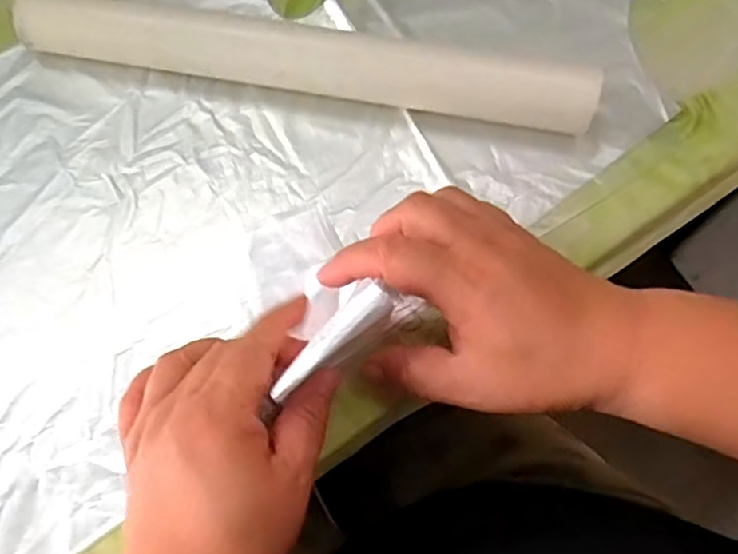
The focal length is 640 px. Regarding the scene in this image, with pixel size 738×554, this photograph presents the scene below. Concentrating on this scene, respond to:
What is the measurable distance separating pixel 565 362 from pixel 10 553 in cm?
29.2

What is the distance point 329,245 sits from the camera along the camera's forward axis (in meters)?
0.373

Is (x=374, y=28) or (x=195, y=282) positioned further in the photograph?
(x=374, y=28)

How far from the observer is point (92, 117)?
406 mm

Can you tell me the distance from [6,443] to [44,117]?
204 millimetres

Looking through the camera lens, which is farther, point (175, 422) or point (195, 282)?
point (195, 282)

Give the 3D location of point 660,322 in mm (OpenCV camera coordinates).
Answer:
(129, 20, 287)

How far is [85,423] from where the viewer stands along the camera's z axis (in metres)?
0.344

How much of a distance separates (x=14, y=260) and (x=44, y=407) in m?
0.092

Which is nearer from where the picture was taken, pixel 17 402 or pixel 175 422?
pixel 175 422

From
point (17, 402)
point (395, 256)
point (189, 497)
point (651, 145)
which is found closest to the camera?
point (189, 497)

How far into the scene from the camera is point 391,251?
303 mm

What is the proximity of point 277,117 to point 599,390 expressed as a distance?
252 millimetres

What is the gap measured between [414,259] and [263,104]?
17.6cm

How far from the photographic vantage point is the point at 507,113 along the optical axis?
0.393 metres

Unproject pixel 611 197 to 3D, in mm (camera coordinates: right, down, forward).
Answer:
(144, -47, 385)

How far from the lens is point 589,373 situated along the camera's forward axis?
11.14 inches

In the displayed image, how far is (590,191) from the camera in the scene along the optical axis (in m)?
0.387

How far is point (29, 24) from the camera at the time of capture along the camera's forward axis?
39.1cm

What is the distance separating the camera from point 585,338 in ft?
0.931

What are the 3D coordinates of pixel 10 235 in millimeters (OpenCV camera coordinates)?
(-216, -25, 378)

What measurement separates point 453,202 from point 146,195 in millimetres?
189

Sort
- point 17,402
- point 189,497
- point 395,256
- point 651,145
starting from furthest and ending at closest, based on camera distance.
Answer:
point 651,145
point 17,402
point 395,256
point 189,497
